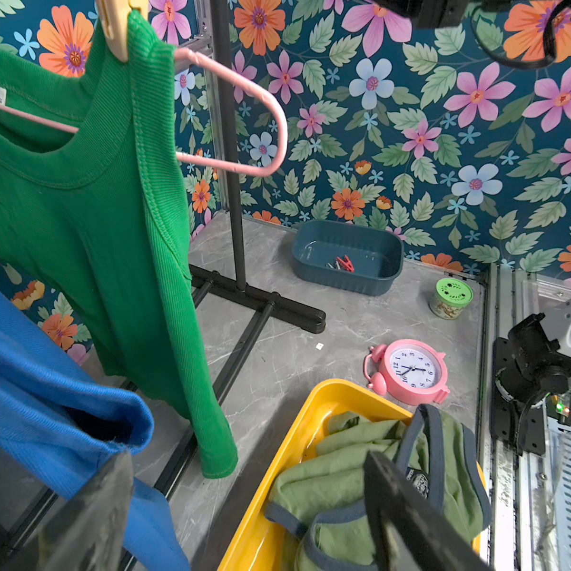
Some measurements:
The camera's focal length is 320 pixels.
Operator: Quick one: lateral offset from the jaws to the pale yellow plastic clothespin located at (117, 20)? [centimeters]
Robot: Looks like 5.8 cm left.
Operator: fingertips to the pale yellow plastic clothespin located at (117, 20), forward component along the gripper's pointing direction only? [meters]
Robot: 0.110 m.
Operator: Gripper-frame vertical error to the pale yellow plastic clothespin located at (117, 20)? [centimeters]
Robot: It's 12.2 cm up.
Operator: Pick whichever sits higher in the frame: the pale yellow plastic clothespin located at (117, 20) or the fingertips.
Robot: In the frame, the pale yellow plastic clothespin located at (117, 20) appears higher than the fingertips.
